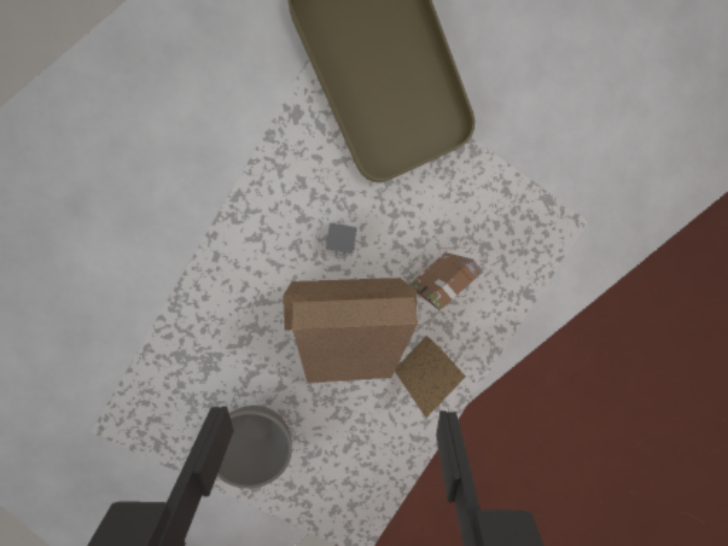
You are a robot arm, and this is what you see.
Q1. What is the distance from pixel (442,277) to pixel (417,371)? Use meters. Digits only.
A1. 0.116

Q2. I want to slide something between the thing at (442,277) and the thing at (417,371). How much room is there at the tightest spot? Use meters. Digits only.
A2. 0.051

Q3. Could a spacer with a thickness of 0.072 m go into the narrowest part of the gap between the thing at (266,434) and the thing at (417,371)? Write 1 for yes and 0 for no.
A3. 1

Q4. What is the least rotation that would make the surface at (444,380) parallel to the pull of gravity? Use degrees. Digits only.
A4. 17

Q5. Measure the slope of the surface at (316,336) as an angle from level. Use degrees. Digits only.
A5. 51

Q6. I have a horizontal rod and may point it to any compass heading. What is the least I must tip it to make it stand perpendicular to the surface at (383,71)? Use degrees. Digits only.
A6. 90

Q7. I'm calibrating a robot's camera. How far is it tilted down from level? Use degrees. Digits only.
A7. 80

